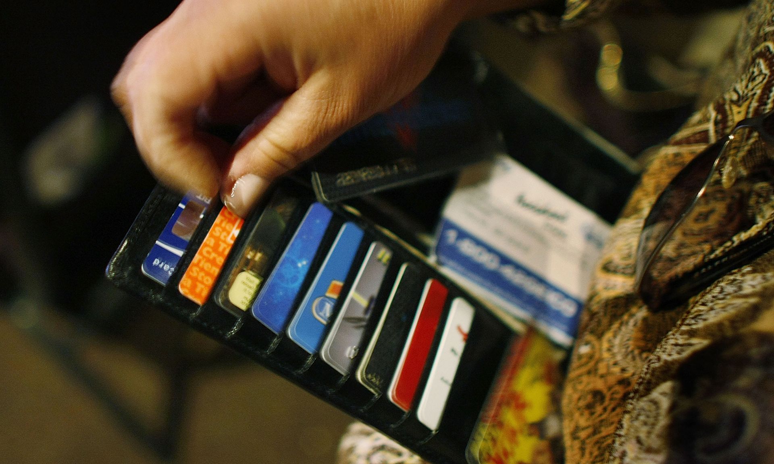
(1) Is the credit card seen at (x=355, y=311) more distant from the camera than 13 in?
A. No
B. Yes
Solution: A
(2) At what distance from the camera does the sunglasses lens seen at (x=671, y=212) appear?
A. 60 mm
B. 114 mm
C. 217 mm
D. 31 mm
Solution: C
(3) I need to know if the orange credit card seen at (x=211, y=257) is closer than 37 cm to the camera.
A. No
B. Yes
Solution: B
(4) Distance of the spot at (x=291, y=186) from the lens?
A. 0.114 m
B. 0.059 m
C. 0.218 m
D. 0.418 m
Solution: C
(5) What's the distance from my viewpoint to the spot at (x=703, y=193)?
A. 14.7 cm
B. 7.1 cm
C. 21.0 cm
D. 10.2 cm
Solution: C
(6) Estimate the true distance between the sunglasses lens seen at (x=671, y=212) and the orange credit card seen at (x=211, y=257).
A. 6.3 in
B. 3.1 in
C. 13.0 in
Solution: A
